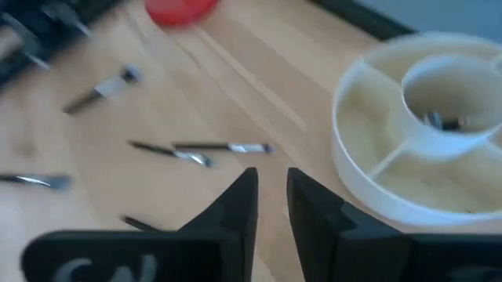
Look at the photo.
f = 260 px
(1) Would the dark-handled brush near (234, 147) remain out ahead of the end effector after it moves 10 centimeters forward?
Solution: Yes
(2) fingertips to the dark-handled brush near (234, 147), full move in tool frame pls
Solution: 0.032 meters left, then 0.063 meters down, then 0.196 meters forward
